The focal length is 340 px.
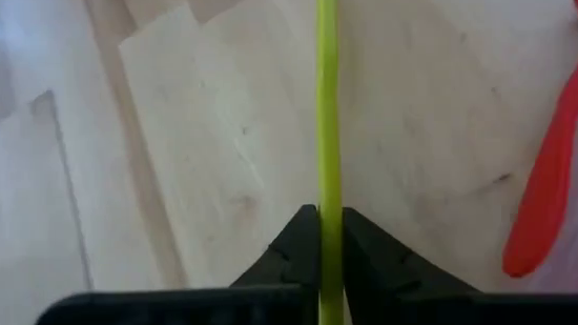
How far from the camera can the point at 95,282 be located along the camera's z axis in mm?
144

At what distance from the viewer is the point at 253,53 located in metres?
0.15

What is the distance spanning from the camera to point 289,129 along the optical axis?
0.433 feet

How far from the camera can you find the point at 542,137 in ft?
0.34

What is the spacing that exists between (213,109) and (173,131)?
21 millimetres

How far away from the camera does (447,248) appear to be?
104mm

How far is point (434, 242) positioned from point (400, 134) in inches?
1.49

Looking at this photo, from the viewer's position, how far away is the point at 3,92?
7.68 inches

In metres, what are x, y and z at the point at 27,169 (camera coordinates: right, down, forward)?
(-0.130, 0.004, 0.173)

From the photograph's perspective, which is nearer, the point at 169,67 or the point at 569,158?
the point at 569,158

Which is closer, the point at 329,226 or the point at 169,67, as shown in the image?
the point at 329,226

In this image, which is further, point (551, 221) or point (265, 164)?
point (265, 164)

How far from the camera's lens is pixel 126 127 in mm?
159

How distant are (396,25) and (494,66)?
0.04 meters

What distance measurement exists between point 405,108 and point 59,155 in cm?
16.1

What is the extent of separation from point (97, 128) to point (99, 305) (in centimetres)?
15.1

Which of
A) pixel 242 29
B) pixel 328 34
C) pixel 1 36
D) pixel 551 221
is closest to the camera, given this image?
pixel 551 221

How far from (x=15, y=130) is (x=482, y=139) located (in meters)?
0.22

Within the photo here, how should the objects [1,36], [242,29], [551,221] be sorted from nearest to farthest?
[551,221]
[242,29]
[1,36]

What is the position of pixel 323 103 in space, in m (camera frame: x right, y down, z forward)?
(0.011, -0.019, 0.111)

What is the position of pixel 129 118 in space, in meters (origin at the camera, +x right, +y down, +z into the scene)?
(-0.074, -0.020, 0.160)

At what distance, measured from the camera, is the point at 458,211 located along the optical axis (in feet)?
0.35

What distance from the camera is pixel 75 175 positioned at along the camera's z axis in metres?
0.16
